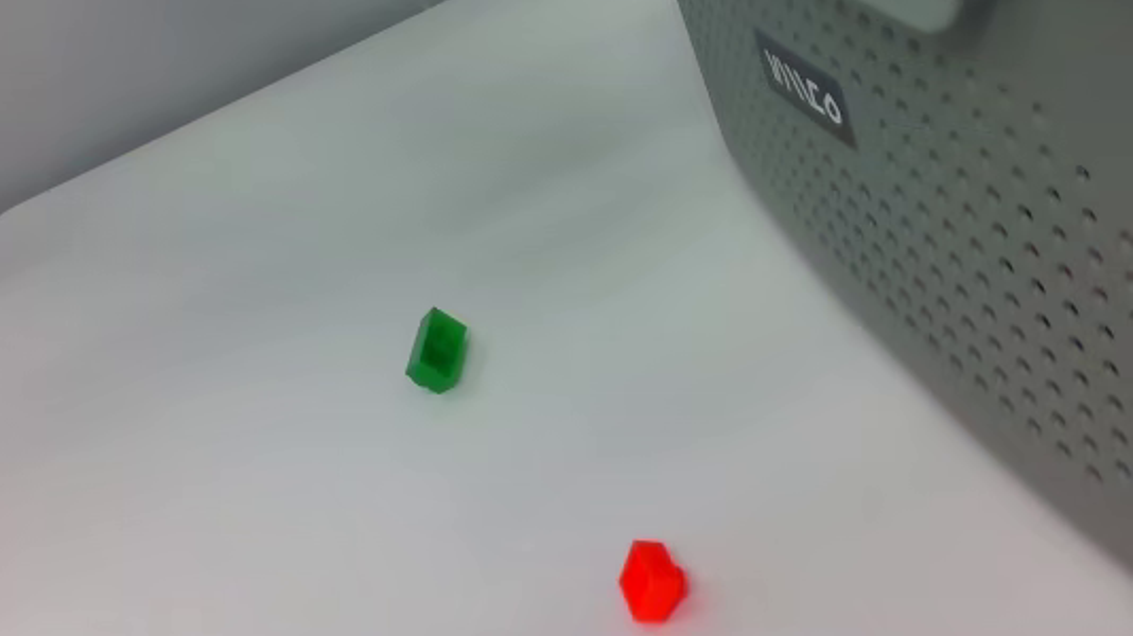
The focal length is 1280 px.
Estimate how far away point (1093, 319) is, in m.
0.27
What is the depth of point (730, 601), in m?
0.36
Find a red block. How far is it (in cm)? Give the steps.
Position in the image: (654, 586)
Edges: (624, 593), (677, 567)
Span in the image = sqrt((677 - 624)**2 + (593 - 567)**2) = 59 px
Real span ~ 1.7 cm
Depth = focal length * real span / span in the image = 1280 * 1.7 / 59 = 36.9 cm
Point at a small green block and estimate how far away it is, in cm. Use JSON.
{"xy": [442, 338], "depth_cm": 49.9}
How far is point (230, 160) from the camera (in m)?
0.73
